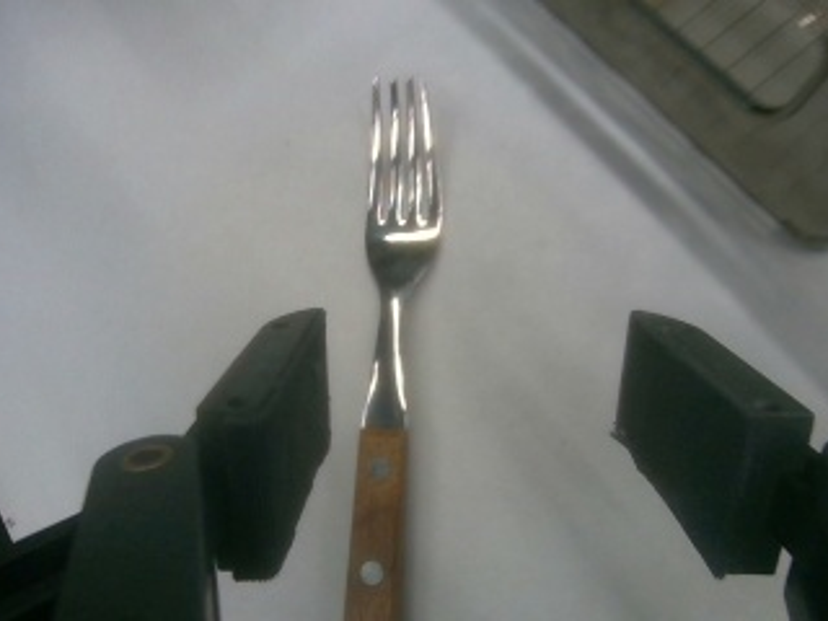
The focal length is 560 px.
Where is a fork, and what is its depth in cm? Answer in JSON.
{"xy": [402, 185], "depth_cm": 18.3}
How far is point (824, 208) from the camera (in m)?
0.14
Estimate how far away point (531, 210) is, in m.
0.17
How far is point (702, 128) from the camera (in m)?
0.16
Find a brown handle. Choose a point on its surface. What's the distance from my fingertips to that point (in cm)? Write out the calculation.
Where the fingertips would meet: pixel (468, 343), depth ≈ 11.2 cm
Brown handle: pixel (368, 591), depth ≈ 14.7 cm
Forward = object depth − fingertip depth = 14.7 − 11.2 = 3.5 cm
Right of the fingertips ≈ -2.3 cm
Down from the fingertips ≈ 6.7 cm
Distance = √(forward² + right² + down²) = √(3.5² + (-2.3)² + 6.7²) = 7.9 cm
